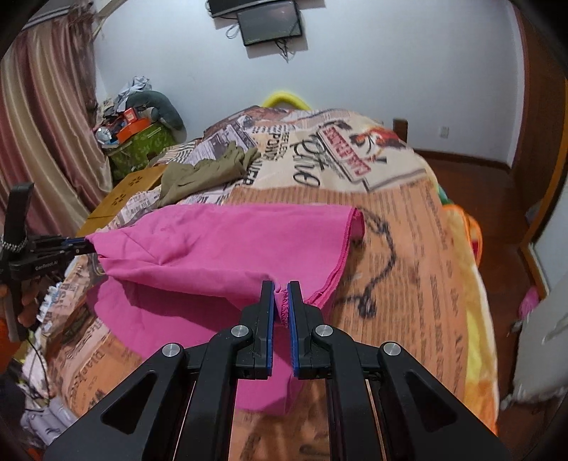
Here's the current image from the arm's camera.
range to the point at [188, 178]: 53.2 cm
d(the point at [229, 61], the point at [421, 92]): 137.7 cm
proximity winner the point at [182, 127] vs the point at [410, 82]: The point at [410, 82]
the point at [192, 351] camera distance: 6.7 cm
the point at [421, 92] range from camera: 104.8 cm
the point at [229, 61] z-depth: 117.0 cm
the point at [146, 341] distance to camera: 16.6 cm
